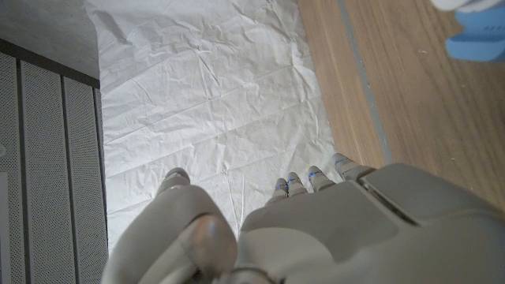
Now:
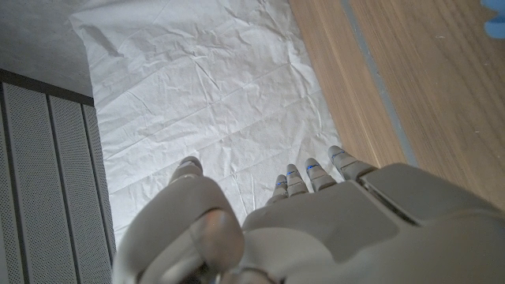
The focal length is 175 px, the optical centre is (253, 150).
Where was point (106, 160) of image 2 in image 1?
[106, 145]
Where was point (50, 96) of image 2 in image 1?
[65, 78]
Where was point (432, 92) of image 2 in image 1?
[414, 110]
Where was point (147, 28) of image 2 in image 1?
[156, 18]
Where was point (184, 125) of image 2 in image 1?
[182, 118]
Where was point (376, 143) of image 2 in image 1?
[366, 157]
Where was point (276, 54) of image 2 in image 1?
[279, 54]
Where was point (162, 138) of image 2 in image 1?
[160, 129]
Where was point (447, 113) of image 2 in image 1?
[427, 134]
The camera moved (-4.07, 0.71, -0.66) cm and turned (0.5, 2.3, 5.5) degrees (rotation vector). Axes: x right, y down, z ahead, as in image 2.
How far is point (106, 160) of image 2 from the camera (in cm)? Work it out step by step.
Same point in image 1: (106, 145)
Lens distortion: small
With the camera's turn undone = (106, 145) rotated by (-0.5, -2.3, -5.5) degrees = (94, 161)
Parallax in x = 94 - 106 = -12 px
Pixels from centre = 94 - 253 = -159 px
Depth = (focal length * move right - pixels from centre * move ahead) / parallax = (175 * (-4.07) - (-159) * (-0.66)) / (-12) = (-712.25 - 104.94) / (-12) = -817.19 / (-12) = 68.1 cm
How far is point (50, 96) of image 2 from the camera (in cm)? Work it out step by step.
Same point in image 1: (65, 78)
Lens distortion: small, but non-square pixels can throw off triangulation
Depth ≈ 121.6 cm
